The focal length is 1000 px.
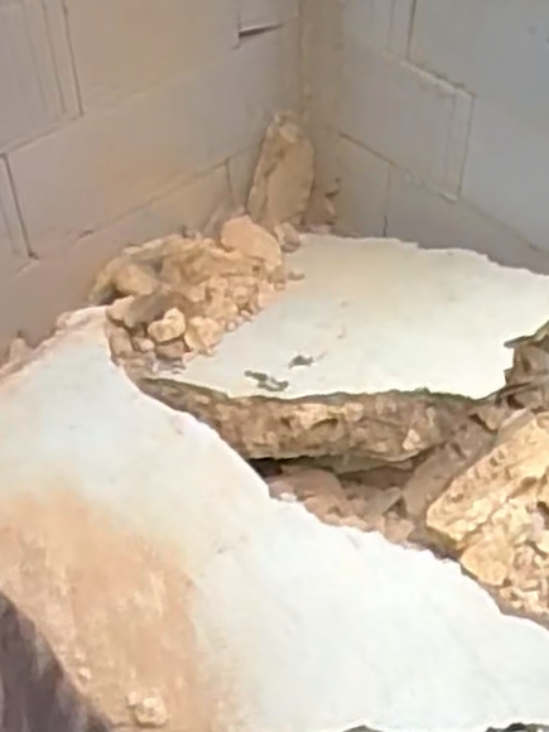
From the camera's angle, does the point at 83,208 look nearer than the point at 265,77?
Yes

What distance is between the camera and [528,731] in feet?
4.19

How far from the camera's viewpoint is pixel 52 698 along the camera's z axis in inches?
12.33

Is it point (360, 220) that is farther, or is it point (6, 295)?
point (360, 220)

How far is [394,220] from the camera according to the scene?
187.1 cm

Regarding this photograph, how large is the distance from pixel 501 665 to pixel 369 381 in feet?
1.36

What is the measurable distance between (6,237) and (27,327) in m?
0.16

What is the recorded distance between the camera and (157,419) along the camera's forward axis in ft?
4.42

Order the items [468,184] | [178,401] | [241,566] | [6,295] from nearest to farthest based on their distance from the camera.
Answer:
[241,566] → [178,401] → [6,295] → [468,184]

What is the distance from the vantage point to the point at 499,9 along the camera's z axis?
59.77 inches

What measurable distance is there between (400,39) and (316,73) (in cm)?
19.6

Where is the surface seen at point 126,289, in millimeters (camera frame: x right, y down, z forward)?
(-238, -126, 1662)

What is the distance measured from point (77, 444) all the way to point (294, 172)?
0.74 meters

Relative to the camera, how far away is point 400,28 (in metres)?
1.67

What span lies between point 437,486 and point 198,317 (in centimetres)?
46.1

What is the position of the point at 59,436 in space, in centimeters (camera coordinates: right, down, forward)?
(-27.4, 9.0, 132.1)

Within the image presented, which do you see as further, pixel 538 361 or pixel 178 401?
pixel 538 361

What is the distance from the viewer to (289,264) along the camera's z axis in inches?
68.77

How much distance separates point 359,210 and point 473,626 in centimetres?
91.3

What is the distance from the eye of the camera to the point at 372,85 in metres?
1.76

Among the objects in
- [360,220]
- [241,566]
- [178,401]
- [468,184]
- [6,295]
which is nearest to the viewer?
[241,566]

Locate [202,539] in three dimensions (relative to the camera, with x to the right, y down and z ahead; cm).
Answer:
(-9.0, 22.2, 130.1)

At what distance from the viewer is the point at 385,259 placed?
173.2 cm
